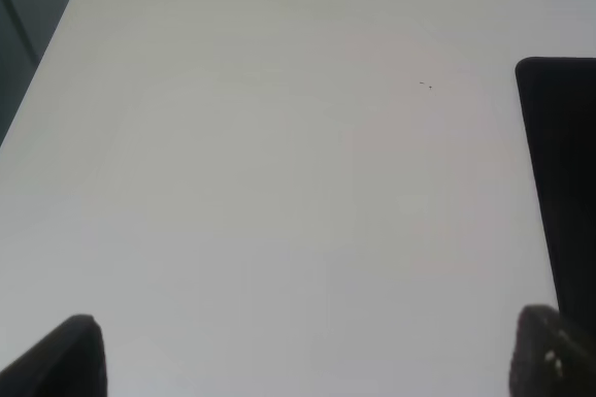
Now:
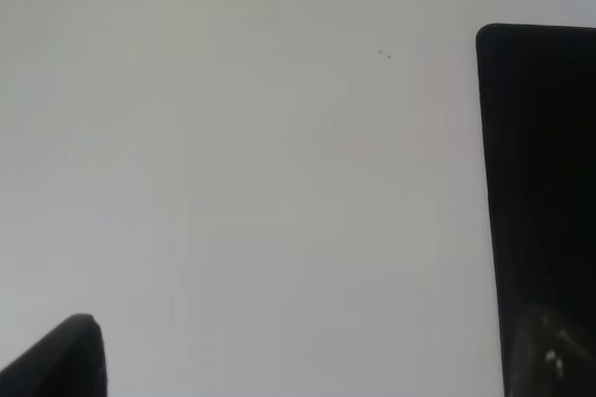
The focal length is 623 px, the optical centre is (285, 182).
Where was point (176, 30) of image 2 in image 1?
[235, 73]
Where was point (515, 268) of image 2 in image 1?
[573, 267]
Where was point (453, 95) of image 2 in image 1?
[496, 121]
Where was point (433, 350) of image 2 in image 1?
[495, 345]
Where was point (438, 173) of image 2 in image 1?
[487, 186]
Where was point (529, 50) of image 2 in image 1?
[567, 82]
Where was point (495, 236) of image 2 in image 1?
[550, 239]
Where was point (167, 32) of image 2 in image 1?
[226, 74]
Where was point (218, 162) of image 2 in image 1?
[272, 177]
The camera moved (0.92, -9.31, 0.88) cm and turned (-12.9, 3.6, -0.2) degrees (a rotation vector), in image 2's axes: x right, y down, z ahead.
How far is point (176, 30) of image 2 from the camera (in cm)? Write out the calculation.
Match in image 1: (235, 73)
Lens distortion: small
With the camera's turn undone = (235, 73) rotated by (12.9, -3.6, 0.2) degrees = (191, -82)
Shift in y = -82 − 30 = -112 px
Pixels from centre = -82 − 182 = -264 px
Depth = (focal length × move down − pixels from centre × move ahead) / shift = (623 × (-9.31) − (-264) × 0.88) / (-112) = (-5800.13 − (-232.32)) / (-112) = -5567.81 / (-112) = 49.7 cm
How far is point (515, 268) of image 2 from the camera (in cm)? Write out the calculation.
Match in image 1: (573, 267)
Lens distortion: small
With the camera's turn undone = (573, 267) rotated by (12.9, -3.6, 0.2) degrees = (525, 127)
Shift in y = 127 − 268 = -141 px
Pixels from centre = 127 − 182 = -55 px
Depth = (focal length × move down − pixels from centre × move ahead) / shift = (623 × (-9.31) − (-55) × 0.88) / (-141) = (-5800.13 − (-48.4)) / (-141) = -5751.73 / (-141) = 40.8 cm
